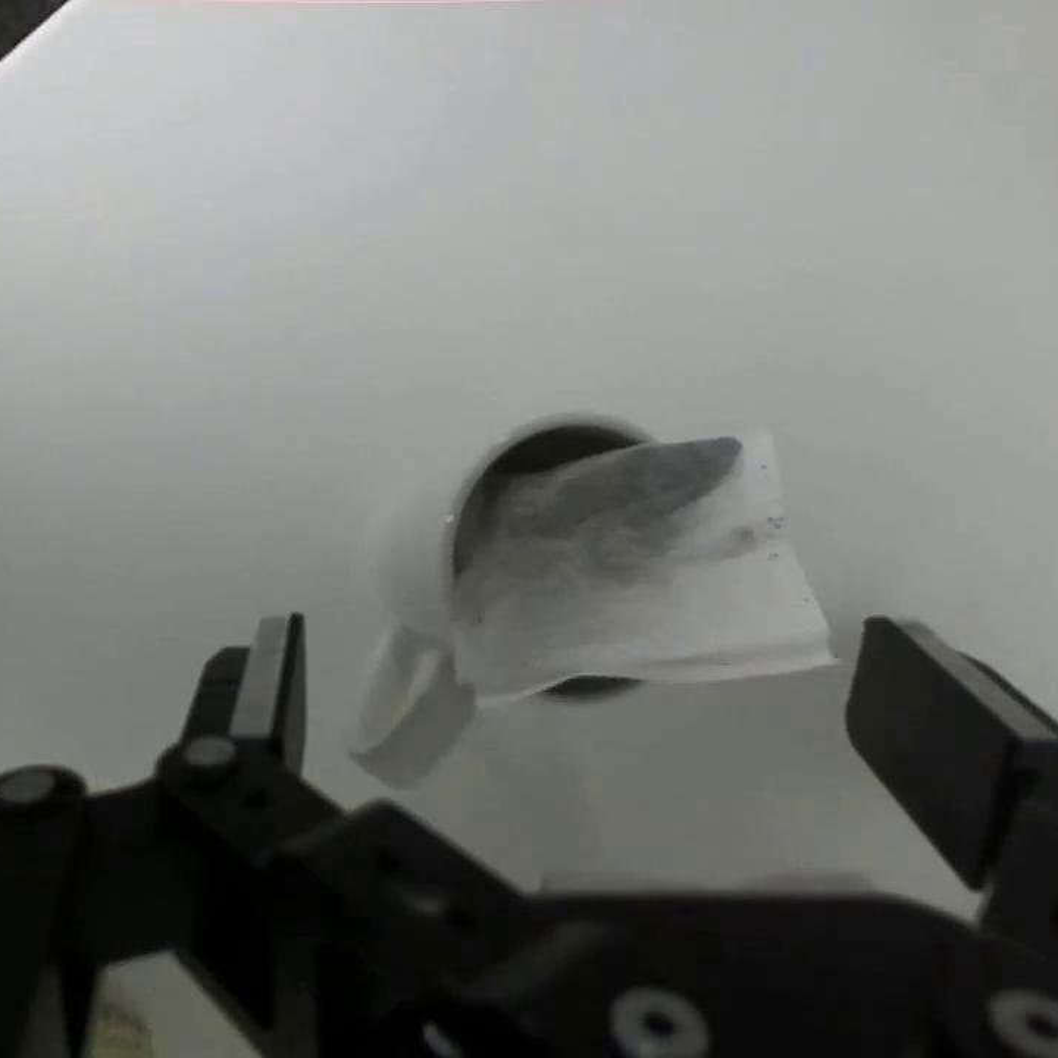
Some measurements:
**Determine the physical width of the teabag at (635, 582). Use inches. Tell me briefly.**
roughly 2.9 inches

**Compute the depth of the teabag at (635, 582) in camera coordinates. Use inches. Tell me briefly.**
Depth: 9.3 inches.

